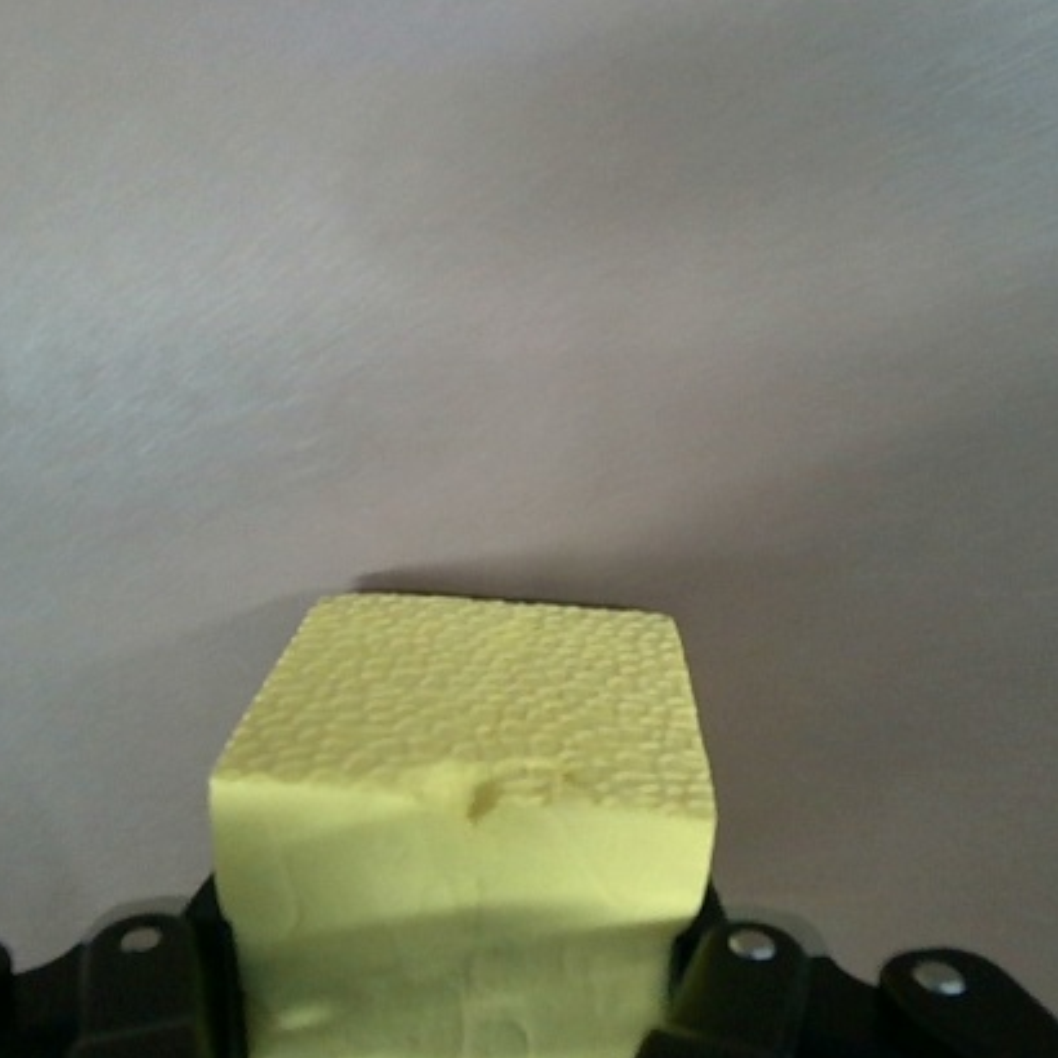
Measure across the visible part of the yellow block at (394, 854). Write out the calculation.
True size ≈ 5.8 cm
Opposite edges: (215, 854), (708, 854)
Size in pixels = 708 - 215 = 493 px
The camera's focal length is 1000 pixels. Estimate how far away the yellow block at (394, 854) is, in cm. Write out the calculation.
Depth = focal length × true size / size in pixels = 1000 × 5.8 / 493 = 11.8 cm
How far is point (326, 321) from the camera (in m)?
0.166
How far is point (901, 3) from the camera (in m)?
0.149
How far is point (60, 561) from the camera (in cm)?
18.0
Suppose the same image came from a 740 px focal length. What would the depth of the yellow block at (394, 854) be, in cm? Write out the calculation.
Depth = focal length × true size / size in pixels = 740 × 5.8 / 493 = 8.7 cm
